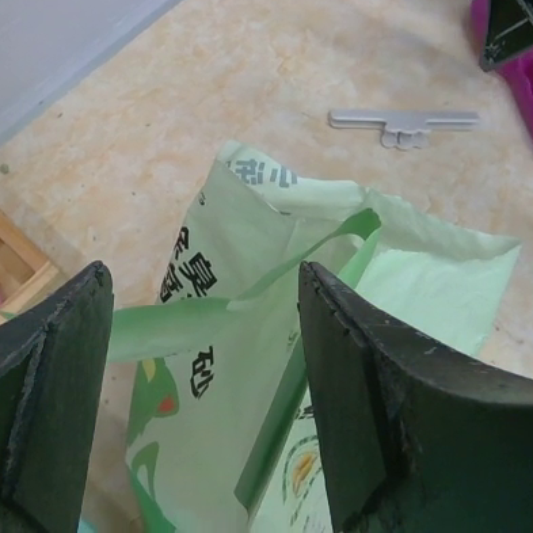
### From the camera's view, which side of the gripper, right or left, is the same side the clip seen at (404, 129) is on?
right

### Would at least one of these be false in the camera view: 'the clip is right of the gripper', 'the gripper is left of the clip'?
no

### With x increasing rightward, is the step dx from the image centre to the pale green bag seen at (431, 292) positive?
yes

